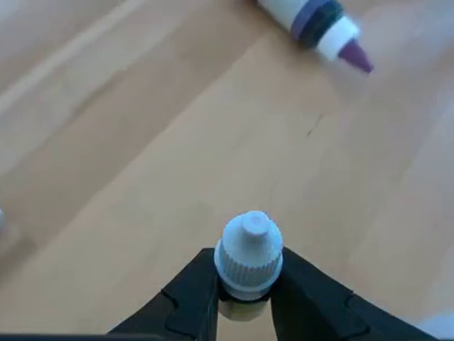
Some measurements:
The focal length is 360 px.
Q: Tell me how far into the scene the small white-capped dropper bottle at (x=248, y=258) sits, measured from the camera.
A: 8.7 cm
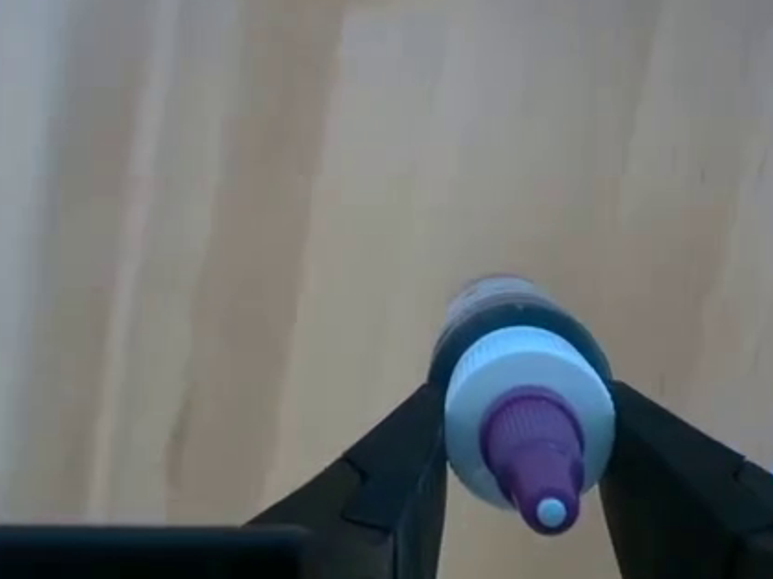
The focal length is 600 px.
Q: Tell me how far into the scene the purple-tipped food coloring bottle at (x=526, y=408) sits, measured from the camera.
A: 8.9 cm
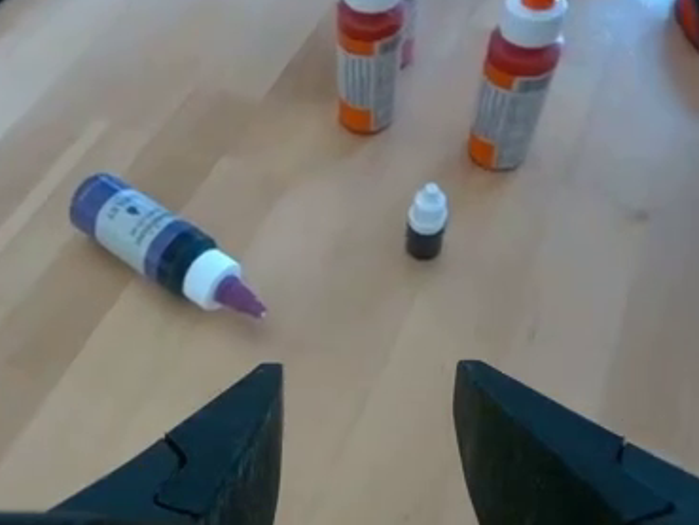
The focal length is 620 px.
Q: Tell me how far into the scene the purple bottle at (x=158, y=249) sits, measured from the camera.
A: 30.0 cm
